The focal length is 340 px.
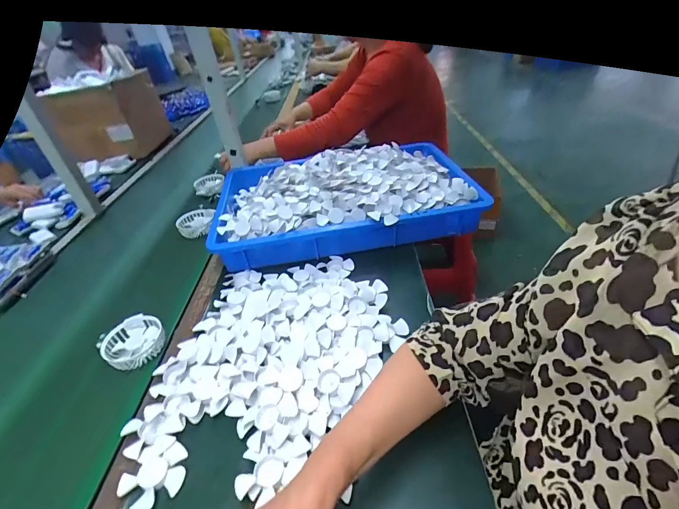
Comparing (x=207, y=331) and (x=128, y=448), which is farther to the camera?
(x=207, y=331)

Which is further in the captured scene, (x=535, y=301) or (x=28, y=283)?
(x=28, y=283)

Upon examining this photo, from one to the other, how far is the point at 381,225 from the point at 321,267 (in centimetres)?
14.2

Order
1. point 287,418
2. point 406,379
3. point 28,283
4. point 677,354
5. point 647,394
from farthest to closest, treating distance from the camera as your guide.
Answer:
1. point 28,283
2. point 287,418
3. point 406,379
4. point 647,394
5. point 677,354

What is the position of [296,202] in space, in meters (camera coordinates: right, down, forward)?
(-0.090, -0.111, 0.720)

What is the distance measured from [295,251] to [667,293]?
0.552 meters

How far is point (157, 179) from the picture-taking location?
119.3 centimetres

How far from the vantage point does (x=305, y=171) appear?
78.2cm

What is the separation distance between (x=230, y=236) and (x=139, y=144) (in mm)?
946

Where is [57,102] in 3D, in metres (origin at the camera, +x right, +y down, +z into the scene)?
(-0.963, -0.518, 1.165)

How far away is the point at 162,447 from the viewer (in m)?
0.413

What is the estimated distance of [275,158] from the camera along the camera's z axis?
3.562 ft

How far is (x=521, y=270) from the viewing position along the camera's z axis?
176.2cm

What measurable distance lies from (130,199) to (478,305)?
3.861 feet

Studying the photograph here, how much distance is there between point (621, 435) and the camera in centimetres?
21.3

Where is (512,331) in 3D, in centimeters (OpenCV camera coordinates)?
(15.7, 6.9, 30.8)

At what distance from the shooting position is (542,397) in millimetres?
266

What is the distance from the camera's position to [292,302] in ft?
1.836

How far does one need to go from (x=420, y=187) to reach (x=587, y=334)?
1.680 feet

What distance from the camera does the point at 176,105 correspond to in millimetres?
1777

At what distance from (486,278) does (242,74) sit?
2.085 m

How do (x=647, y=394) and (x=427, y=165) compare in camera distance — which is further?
(x=427, y=165)

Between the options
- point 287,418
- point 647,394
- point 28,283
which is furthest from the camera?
point 28,283
